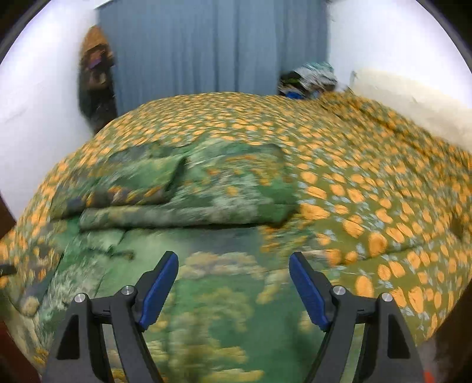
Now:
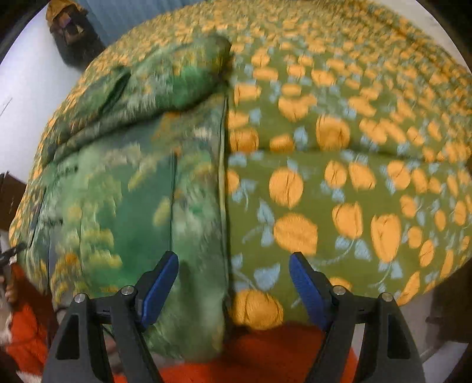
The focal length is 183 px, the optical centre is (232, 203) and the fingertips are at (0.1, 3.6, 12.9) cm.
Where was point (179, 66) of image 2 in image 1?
[263, 175]
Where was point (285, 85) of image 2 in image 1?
[336, 205]
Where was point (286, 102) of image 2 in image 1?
[348, 224]
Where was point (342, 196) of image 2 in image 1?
[391, 285]
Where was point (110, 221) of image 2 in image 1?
[239, 337]
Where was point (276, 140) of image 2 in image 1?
[349, 254]
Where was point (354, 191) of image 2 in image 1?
[395, 279]
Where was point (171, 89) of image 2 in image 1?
[266, 200]
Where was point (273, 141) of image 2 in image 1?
[347, 256]
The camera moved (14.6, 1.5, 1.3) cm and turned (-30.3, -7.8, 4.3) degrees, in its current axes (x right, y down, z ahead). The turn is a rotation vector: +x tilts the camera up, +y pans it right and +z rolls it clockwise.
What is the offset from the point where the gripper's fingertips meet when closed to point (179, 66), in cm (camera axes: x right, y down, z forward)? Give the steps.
Same point in image 1: (263, 175)
Lens distortion: too large to triangulate
Depth ≈ 19.8 cm
Right of the camera ≈ -7.6 cm
Down from the camera ≈ -19.7 cm
From the fingertips = (right, down, depth) − fingertips = (-7.6, -19.7, 19.8) − (0.1, 3.6, 12.9) = (-7.7, -23.3, 6.9) cm
If I closed now, would that point be between the fingertips? no
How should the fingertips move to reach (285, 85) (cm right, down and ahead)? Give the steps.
Same point in image 1: (336, 205)
Lens distortion: too large to triangulate
Depth ≈ 21.4 cm
Right of the camera ≈ 7.6 cm
Down from the camera ≈ -17.0 cm
From the fingertips = (right, down, depth) − fingertips = (7.6, -17.0, 21.4) − (0.1, 3.6, 12.9) = (7.5, -20.6, 8.5) cm
If I closed now, would that point be between the fingertips? no
